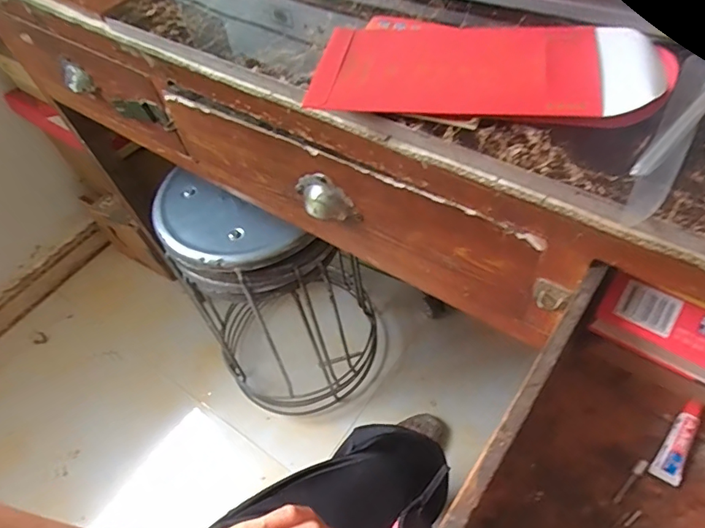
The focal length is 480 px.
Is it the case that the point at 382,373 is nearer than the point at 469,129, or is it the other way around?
the point at 469,129

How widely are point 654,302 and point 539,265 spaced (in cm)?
8.2

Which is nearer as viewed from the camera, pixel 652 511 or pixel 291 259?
pixel 652 511

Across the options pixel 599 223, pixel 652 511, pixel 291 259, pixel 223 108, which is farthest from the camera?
pixel 291 259

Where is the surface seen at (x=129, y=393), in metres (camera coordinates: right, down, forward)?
(-0.563, 0.329, 1.238)

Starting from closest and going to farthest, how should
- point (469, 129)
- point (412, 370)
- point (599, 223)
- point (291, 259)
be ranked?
point (599, 223) < point (469, 129) < point (291, 259) < point (412, 370)

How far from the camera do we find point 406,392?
103.6cm

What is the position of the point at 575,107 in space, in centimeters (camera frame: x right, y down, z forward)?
(12.1, -8.5, 26.0)

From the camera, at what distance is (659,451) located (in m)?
0.338

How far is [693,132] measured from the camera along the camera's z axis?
0.827 feet

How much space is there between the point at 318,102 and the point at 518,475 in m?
0.303

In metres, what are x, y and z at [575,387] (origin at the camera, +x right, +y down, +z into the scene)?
(0.176, 0.097, 0.370)

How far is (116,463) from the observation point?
1250 millimetres

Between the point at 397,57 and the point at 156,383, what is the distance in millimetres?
1162

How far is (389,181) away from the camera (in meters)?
0.392

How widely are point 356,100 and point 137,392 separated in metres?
1.173

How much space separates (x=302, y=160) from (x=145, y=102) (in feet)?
0.766

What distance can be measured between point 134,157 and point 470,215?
78.0 centimetres

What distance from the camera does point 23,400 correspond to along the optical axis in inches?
46.96

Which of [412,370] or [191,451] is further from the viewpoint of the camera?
[191,451]

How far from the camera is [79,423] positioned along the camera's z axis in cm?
122.0

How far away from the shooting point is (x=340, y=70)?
1.018 ft

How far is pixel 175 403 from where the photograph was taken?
1.257 meters
